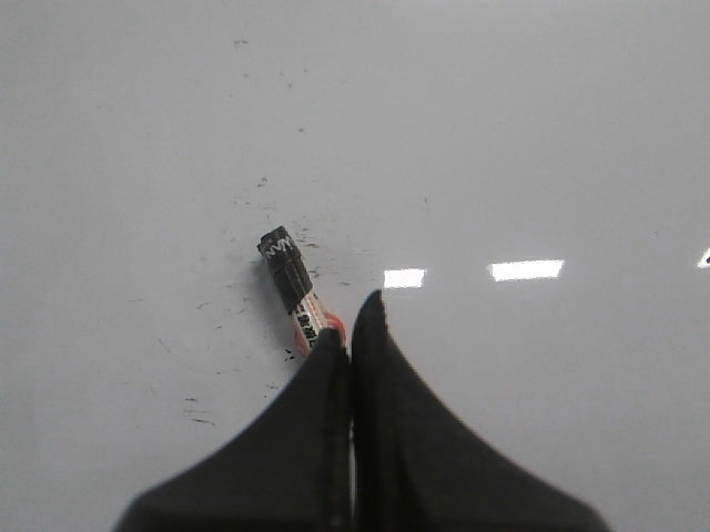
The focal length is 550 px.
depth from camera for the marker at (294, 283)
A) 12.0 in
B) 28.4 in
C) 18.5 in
A) 12.0 in
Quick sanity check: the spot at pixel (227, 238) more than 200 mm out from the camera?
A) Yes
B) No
A) Yes
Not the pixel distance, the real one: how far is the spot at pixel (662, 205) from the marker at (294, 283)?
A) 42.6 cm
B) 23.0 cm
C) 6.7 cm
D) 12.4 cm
B) 23.0 cm
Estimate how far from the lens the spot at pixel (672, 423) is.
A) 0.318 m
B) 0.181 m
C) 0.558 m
A) 0.318 m
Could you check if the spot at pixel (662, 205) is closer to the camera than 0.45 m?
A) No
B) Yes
B) Yes
